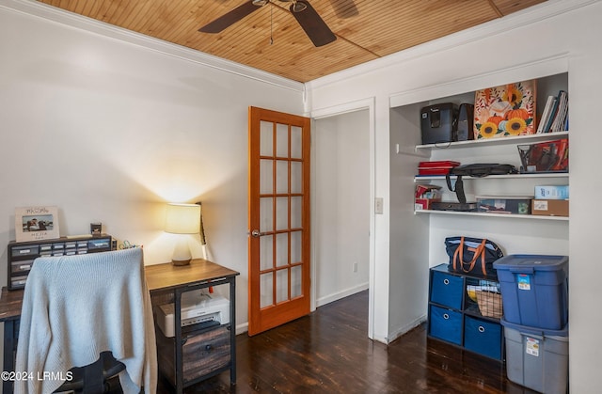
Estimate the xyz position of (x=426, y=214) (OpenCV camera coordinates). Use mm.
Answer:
(1239, 176, 3355)

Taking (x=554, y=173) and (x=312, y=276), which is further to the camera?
(x=312, y=276)

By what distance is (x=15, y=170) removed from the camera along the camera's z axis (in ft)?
6.66

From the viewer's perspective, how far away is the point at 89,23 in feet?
7.38

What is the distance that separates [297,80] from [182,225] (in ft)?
6.33

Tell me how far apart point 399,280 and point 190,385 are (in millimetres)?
1861

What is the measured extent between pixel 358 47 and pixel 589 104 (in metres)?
1.55

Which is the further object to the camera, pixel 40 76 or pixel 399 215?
pixel 399 215

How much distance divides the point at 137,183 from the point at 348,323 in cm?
230

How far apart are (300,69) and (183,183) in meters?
1.49

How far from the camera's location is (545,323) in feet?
7.24

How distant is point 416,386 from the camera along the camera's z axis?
7.54 feet

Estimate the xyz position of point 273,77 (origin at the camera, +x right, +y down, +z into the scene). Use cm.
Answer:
(-27, -116, 329)

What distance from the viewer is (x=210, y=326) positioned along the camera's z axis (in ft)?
7.58

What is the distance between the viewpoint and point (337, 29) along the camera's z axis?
237 centimetres

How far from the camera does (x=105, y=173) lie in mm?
2342

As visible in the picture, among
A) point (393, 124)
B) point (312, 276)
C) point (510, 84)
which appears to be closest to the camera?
point (510, 84)

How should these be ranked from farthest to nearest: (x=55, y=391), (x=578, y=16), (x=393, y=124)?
(x=393, y=124) → (x=578, y=16) → (x=55, y=391)

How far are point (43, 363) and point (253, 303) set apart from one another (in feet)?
5.78

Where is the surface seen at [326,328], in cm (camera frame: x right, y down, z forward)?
(25, 125, 323)

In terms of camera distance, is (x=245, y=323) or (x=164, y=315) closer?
(x=164, y=315)

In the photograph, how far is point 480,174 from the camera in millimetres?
2723

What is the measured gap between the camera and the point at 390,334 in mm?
2961
